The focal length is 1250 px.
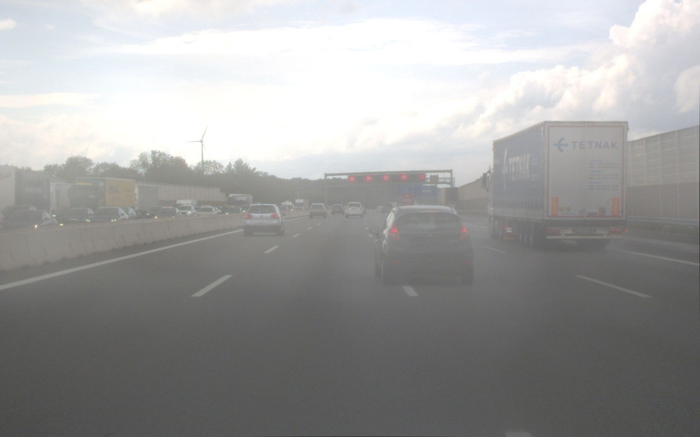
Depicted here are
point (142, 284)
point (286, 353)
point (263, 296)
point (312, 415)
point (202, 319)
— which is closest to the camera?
point (312, 415)

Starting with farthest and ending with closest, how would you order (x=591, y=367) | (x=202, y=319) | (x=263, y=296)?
(x=263, y=296), (x=202, y=319), (x=591, y=367)

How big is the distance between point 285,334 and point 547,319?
3834 millimetres

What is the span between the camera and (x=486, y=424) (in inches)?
336

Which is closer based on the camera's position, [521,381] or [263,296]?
[521,381]

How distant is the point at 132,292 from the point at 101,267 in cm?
862

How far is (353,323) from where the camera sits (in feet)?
51.9

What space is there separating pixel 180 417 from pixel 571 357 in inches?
194

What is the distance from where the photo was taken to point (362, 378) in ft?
35.9

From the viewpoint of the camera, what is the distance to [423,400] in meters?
9.64

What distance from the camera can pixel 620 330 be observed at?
49.5ft

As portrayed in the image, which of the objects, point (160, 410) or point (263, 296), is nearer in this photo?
point (160, 410)

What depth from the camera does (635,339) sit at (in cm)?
1397

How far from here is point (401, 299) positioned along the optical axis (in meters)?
20.0

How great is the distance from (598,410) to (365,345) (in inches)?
170

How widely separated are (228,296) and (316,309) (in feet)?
8.78

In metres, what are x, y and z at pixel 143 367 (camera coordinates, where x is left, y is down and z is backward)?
(1.88, 1.41, -11.50)

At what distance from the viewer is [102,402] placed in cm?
955

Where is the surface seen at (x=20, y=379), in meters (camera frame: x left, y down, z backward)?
(2.81, 1.42, -10.74)

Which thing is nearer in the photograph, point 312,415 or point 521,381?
point 312,415

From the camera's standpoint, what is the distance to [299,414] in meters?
8.90

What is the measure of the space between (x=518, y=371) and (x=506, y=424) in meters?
2.81

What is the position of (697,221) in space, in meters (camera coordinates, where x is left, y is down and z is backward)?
(-17.03, 0.36, -60.72)
